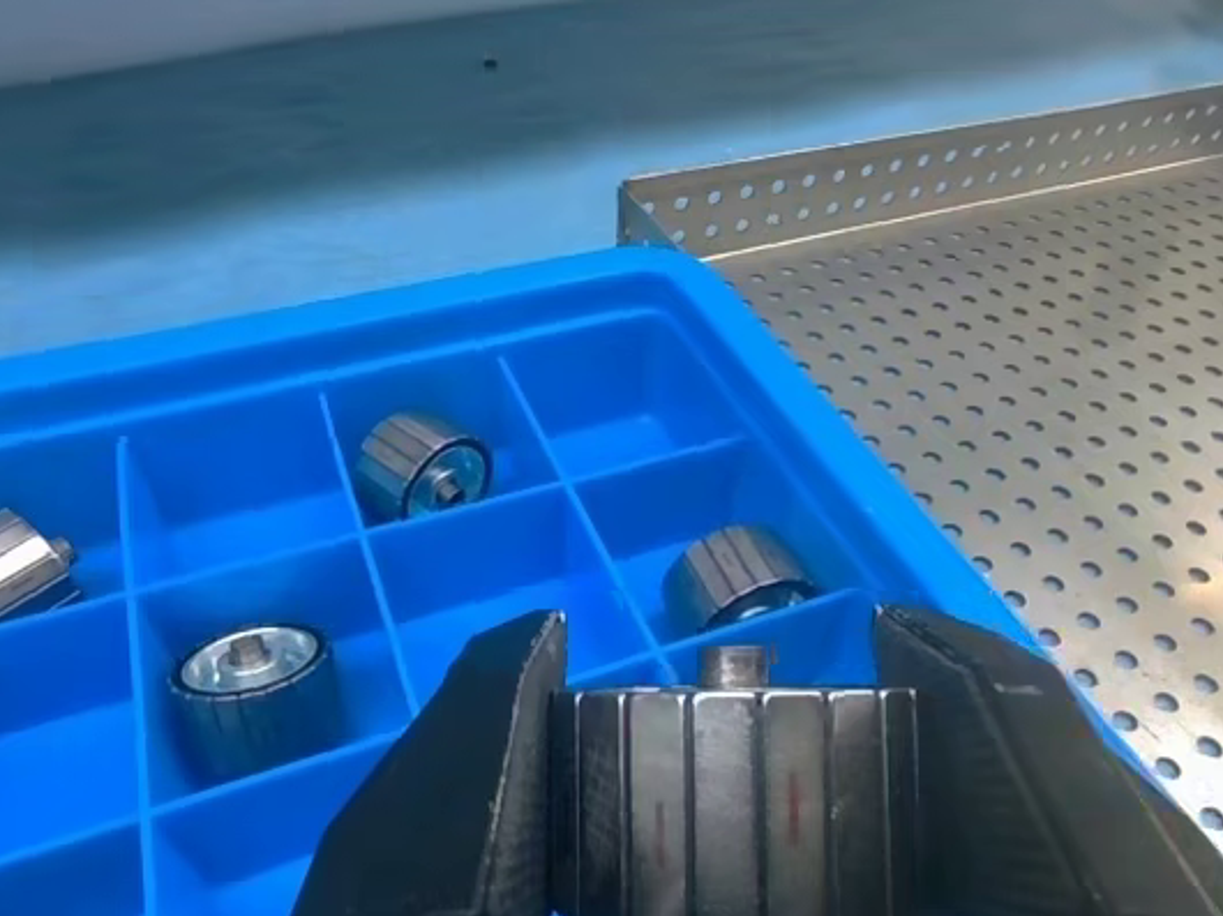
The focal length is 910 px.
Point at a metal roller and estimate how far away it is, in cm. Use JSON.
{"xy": [732, 813], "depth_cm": 7.4}
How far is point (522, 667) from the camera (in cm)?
8.1
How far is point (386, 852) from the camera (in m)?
0.061
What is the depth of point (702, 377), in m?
0.253
